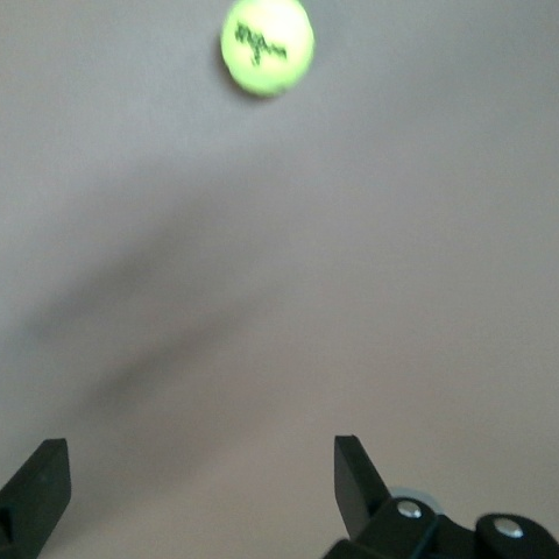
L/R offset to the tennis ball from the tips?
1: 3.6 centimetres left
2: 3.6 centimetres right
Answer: 2
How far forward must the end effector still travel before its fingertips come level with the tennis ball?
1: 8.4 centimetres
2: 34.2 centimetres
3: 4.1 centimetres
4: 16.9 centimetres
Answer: 4
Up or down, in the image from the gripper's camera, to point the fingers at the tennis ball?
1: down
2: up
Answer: 2
